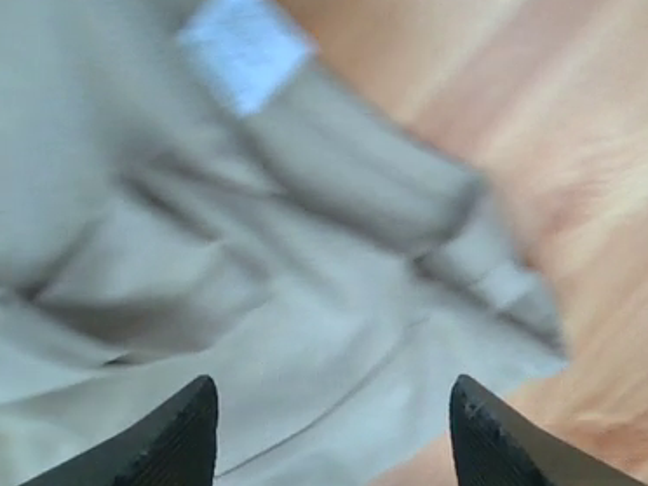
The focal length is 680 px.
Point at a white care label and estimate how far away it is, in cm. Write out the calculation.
Location: (244, 46)
Edge pixels: (203, 5), (282, 84)
Size in pixels = √((282 − 203)² + (84 − 5)²) = 112 px
True size ≈ 3.3 cm
Distance from the camera = focal length × true size / size in pixels = 680 × 3.3 / 112 = 20.0 cm
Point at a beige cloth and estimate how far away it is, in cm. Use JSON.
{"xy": [42, 234], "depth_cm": 24.2}
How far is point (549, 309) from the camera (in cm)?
24.7
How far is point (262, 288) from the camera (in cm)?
24.4
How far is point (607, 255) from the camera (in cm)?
24.5
